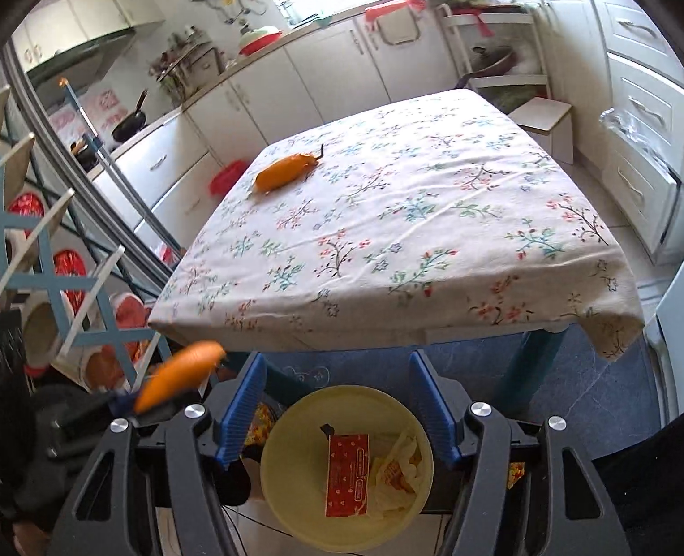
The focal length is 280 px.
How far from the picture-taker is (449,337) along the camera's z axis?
0.576 ft

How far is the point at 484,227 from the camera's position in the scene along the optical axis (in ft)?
0.584

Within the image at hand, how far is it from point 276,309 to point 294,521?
27.4cm

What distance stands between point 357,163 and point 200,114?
59.31 inches

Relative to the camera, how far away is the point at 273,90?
3.802ft

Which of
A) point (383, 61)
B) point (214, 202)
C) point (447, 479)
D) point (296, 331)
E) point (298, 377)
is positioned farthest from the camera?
point (214, 202)

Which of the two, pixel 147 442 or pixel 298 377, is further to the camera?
pixel 298 377

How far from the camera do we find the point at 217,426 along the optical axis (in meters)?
0.070

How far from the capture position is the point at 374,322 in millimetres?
185

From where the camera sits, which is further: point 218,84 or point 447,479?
point 218,84

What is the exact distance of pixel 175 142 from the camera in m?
1.222

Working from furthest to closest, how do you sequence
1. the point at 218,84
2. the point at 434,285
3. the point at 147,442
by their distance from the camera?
the point at 218,84 → the point at 434,285 → the point at 147,442

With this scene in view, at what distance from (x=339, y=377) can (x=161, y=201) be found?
122.6 cm

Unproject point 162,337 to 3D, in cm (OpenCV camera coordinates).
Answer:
(-36.3, 11.6, 46.4)

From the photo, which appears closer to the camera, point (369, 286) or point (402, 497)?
point (369, 286)

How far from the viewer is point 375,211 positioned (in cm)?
24.5

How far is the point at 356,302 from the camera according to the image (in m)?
0.187

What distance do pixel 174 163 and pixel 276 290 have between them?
1.469 meters

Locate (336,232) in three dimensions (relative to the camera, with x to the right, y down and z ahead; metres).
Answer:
(-0.005, -0.042, 0.249)

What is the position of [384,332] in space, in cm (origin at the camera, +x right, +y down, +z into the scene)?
(2.9, 3.8, 18.8)

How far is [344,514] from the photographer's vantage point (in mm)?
291

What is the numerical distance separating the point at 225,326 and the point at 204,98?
5.231ft
